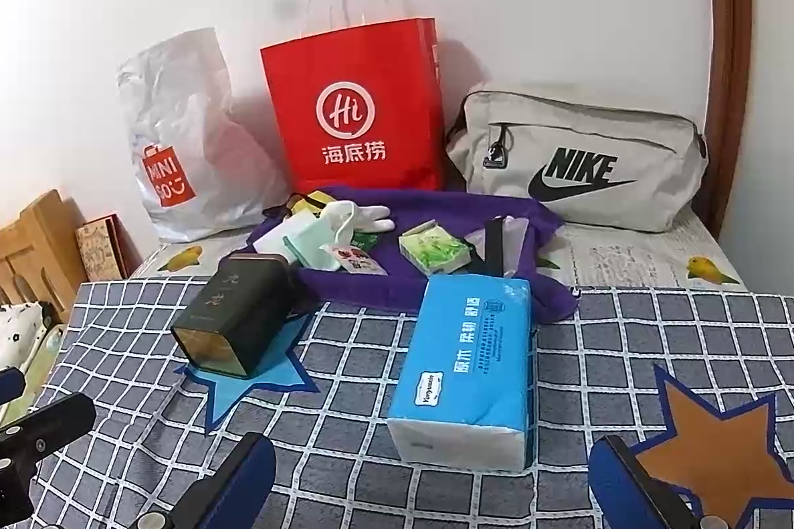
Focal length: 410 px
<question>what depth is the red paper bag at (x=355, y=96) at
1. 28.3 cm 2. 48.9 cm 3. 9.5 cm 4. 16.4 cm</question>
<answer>2.</answer>
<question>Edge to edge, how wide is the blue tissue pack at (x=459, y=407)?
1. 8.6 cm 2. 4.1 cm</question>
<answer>1.</answer>
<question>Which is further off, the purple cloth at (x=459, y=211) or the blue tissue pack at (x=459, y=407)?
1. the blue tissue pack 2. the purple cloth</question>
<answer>2.</answer>
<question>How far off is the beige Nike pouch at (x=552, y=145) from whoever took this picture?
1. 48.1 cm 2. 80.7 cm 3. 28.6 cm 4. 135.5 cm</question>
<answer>1.</answer>
